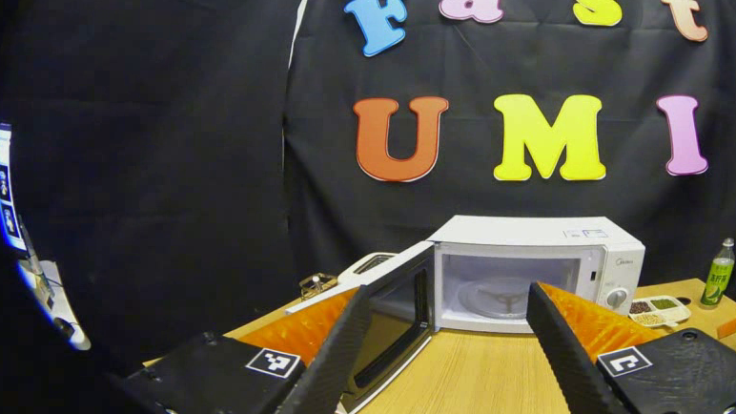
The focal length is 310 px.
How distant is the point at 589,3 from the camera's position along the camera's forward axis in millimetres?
576

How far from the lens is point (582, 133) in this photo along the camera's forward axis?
67.1 cm

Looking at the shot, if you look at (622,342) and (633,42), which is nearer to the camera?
(622,342)

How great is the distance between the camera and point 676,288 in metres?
0.464

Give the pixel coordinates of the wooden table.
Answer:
(470, 403)

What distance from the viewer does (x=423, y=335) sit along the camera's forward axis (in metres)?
0.517

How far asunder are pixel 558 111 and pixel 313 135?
788mm

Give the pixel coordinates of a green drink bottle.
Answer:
(717,273)

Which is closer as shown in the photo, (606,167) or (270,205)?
(606,167)

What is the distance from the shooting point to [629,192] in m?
0.615

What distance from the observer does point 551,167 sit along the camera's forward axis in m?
0.726

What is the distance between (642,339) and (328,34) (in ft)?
3.949

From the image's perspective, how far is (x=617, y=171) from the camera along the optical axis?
632 millimetres

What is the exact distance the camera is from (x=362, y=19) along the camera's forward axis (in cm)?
91.1

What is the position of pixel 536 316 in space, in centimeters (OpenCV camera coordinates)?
(7.8, 6.6, 12.8)

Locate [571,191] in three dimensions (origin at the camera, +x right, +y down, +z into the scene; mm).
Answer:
(556, -33, 705)

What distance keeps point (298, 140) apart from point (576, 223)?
89.0 cm

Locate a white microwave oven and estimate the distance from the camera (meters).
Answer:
(537, 269), 0.520 meters

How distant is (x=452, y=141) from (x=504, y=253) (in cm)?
48.1
